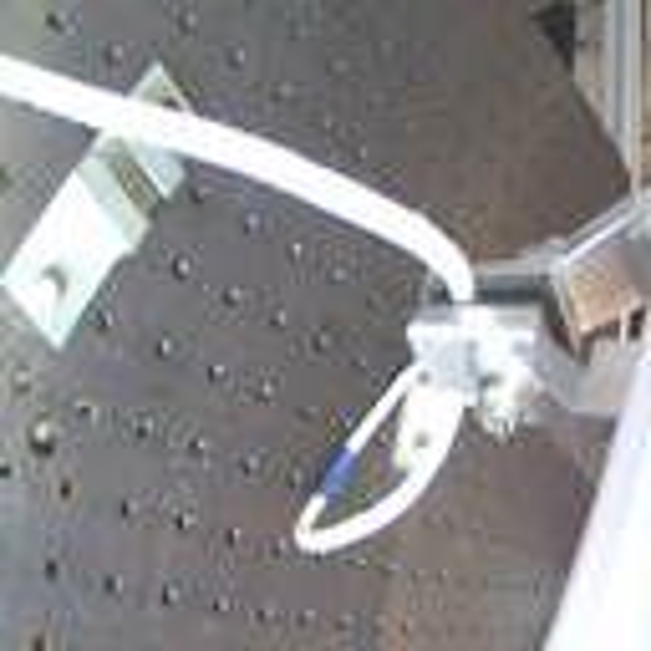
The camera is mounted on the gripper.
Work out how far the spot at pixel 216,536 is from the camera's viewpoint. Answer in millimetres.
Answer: Roughly 219mm
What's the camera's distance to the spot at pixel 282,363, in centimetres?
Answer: Roughly 24.0cm
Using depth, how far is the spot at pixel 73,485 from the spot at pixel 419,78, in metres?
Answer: Roughly 0.237m
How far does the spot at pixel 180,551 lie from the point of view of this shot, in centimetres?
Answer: Roughly 21.0cm
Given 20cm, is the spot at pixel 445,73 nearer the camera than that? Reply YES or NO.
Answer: NO
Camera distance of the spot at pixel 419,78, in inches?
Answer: Roughly 11.4in
